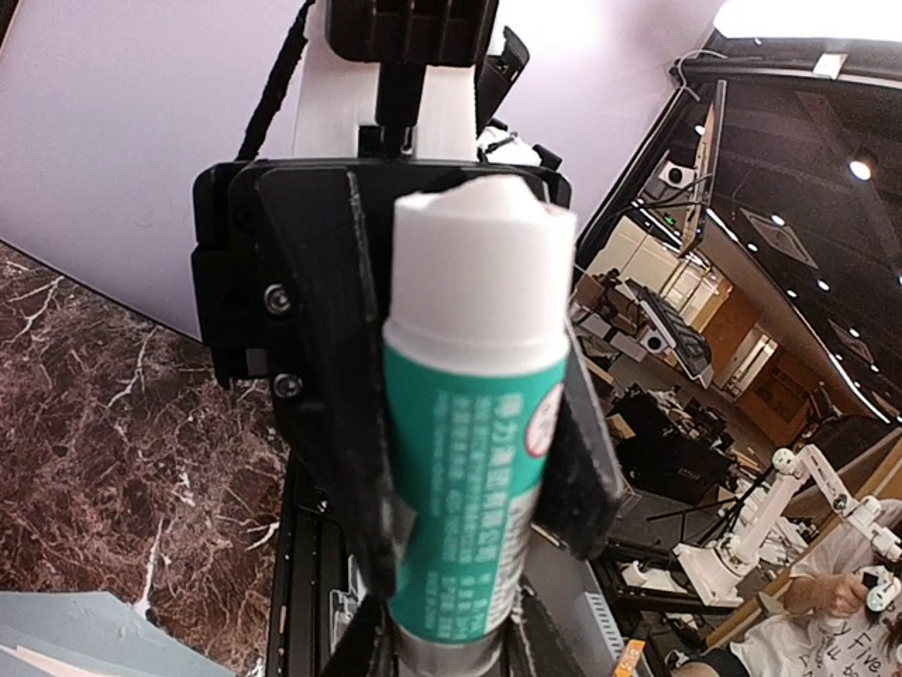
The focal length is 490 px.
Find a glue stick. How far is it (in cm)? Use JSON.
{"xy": [477, 346], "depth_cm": 5.2}
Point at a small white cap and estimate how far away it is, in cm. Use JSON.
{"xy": [484, 253], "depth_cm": 4.9}
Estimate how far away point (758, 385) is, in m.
4.471
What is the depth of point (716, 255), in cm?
502.1
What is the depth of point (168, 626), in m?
0.299
